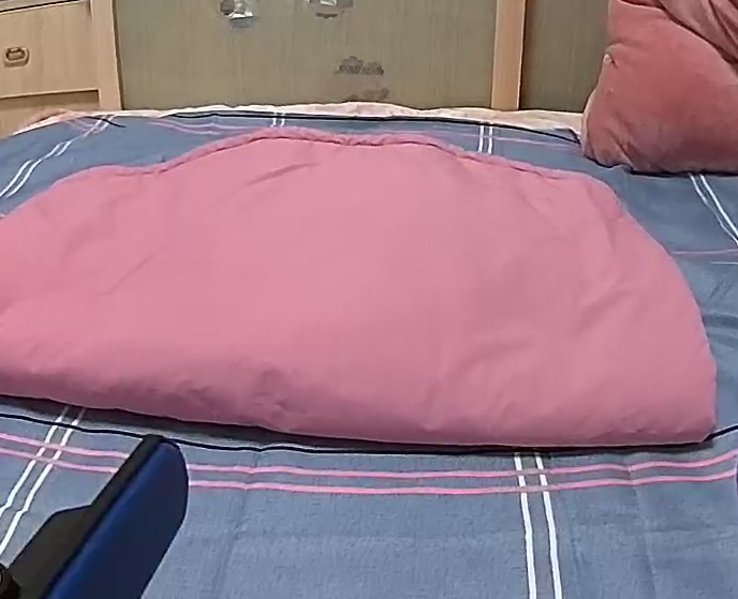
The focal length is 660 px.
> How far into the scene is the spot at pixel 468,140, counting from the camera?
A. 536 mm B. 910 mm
B
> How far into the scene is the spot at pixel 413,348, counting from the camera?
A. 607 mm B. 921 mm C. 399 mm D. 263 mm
C
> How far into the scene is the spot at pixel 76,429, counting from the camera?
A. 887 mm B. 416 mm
B
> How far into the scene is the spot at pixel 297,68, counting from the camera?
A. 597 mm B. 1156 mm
B
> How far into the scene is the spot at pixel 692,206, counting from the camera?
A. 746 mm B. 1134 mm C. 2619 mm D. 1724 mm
A
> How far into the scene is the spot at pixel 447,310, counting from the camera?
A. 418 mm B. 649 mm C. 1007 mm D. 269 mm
A
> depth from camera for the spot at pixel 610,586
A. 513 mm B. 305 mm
B
